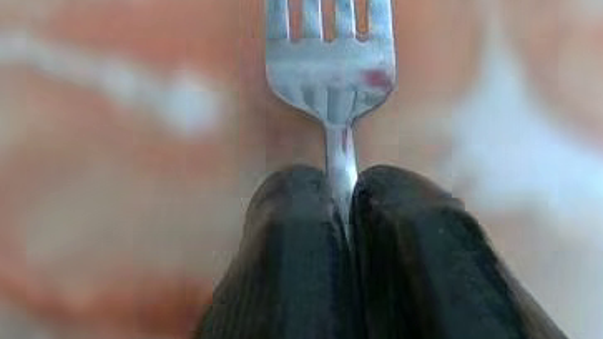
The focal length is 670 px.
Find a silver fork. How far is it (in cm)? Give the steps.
Location: (341, 78)
Edge pixels: (266, 51), (392, 42)
Size in the image = √((392 − 266)² + (51 − 42)²) = 126 px
Physical size ≈ 2.5 cm
Depth = focal length × physical size / size in the image = 670 × 2.5 / 126 = 13.3 cm
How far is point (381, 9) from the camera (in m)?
0.138
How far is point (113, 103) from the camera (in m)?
0.137
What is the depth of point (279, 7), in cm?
14.2
